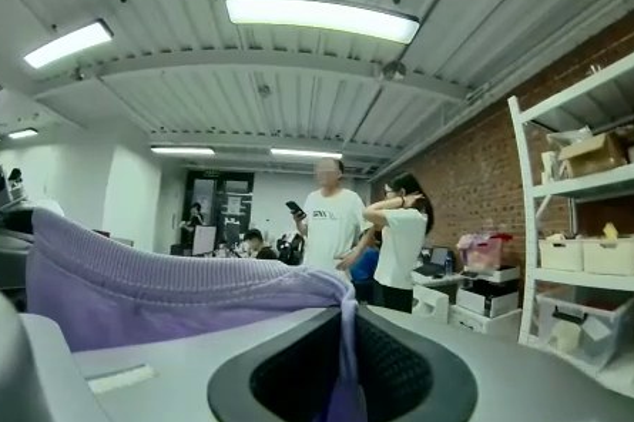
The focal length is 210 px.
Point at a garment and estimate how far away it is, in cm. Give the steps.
Pixel: (406, 225)
Edges: (382, 245), (420, 250)
Size in pixels = √((420 − 382)² + (250 − 245)²) = 38 px
Actual size ≈ 21.9 cm
Distance = focal length × actual size / size in pixels = 210 × 21.9 / 38 = 121.0 cm
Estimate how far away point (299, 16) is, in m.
1.049
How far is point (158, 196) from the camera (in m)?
3.680
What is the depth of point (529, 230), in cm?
91.7
